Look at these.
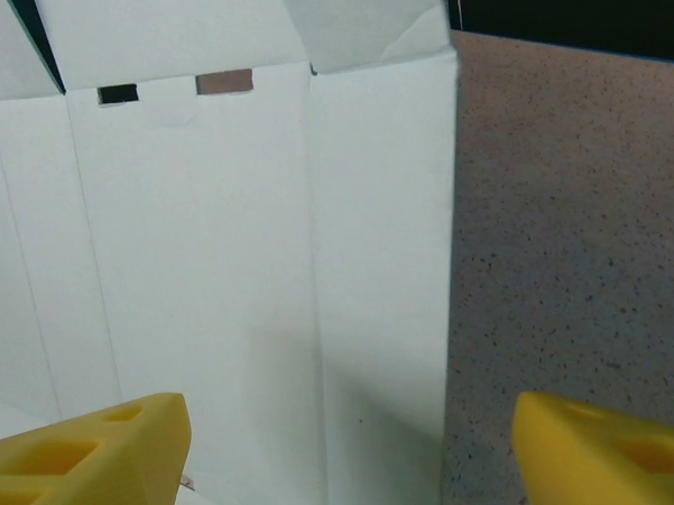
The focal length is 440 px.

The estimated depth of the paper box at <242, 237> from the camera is 4.7 inches.
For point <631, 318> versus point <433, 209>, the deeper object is point <631, 318>.
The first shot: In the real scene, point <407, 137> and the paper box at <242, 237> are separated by 2.2 inches, point to point.
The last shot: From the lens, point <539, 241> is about 12.9 inches away.
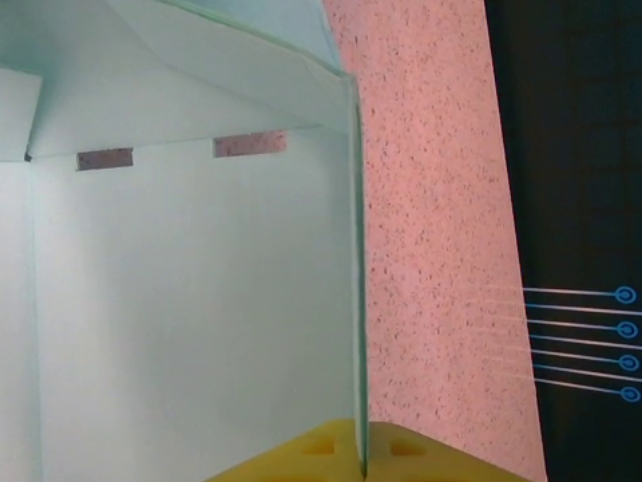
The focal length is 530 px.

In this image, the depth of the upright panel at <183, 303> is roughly 6.9 inches.
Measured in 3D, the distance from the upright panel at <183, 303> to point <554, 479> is 23.0 inches.
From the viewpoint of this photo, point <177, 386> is 6.9 inches away.
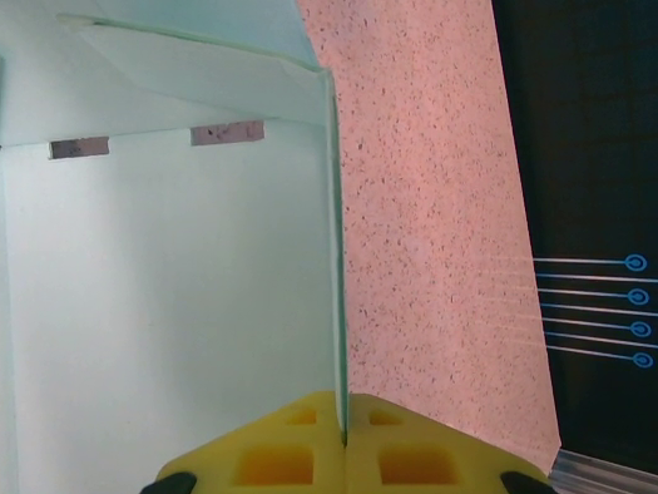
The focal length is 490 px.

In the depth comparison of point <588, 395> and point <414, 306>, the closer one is point <414, 306>.
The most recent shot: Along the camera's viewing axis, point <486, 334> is 16.1 inches out.
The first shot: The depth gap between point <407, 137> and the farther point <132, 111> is 1.8 inches.
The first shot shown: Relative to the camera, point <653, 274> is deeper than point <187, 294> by 5.8 inches.
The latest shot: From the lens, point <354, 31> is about 10.6 inches away.
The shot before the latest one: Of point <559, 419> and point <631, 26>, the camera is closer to point <631, 26>.
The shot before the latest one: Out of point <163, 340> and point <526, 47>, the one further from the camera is point <526, 47>.
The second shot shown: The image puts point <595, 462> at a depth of 21.5 inches.
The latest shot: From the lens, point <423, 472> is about 2.9 inches away.
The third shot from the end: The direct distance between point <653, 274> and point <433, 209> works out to 10.9 inches.
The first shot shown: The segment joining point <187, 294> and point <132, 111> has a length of 2.3 inches.
